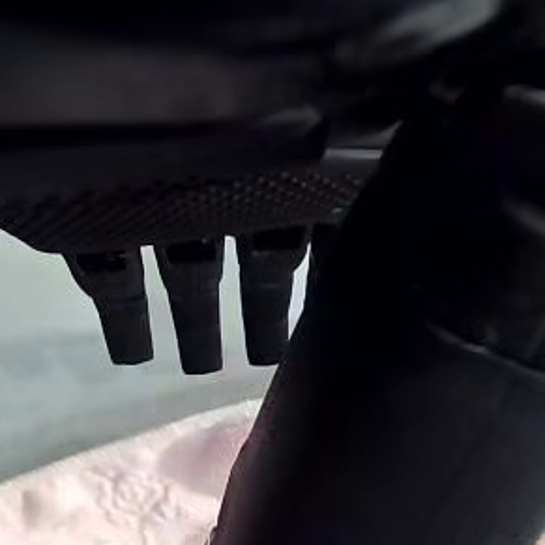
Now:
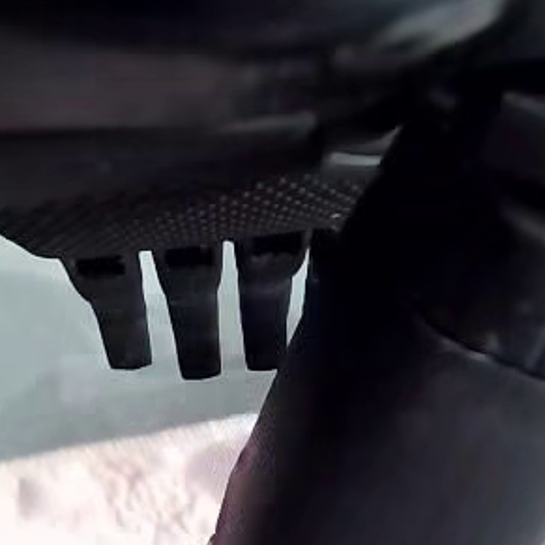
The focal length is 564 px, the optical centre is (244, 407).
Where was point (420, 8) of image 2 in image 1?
on the gripper
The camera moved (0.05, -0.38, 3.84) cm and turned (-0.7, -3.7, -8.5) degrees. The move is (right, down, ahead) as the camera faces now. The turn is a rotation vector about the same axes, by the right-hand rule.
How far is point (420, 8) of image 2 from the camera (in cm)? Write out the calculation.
Match in image 1: it moves with the camera, so can't triangulate
Depth by eye ≈ 4.1 cm
